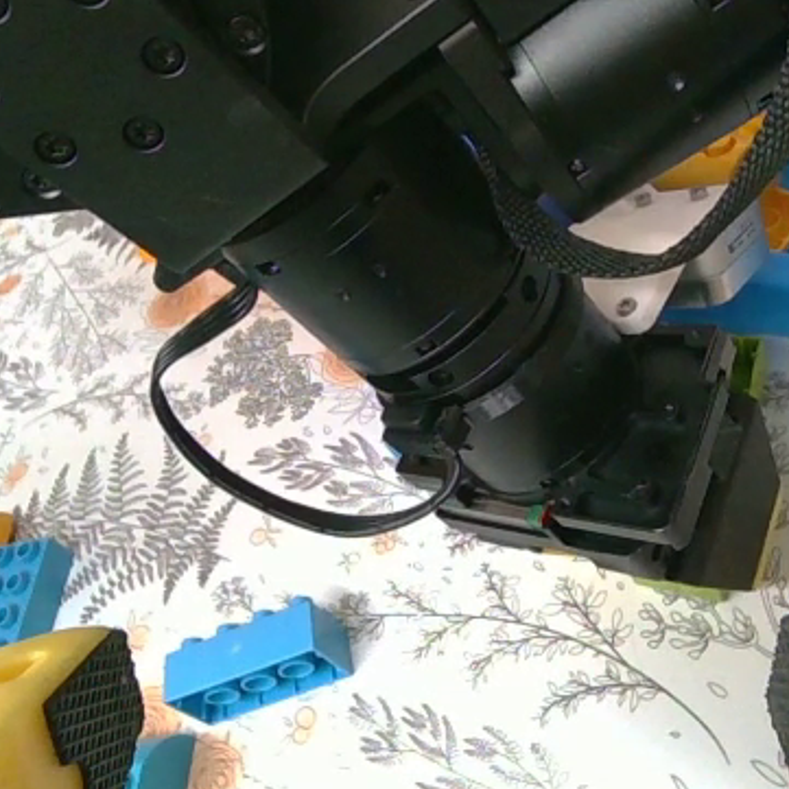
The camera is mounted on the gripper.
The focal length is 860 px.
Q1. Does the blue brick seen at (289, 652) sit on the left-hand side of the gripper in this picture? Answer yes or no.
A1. Yes.

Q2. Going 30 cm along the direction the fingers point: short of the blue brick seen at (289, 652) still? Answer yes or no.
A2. No.

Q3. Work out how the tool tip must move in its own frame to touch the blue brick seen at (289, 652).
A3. Left 5.5 cm / down 16.0 cm / forward 15.9 cm.

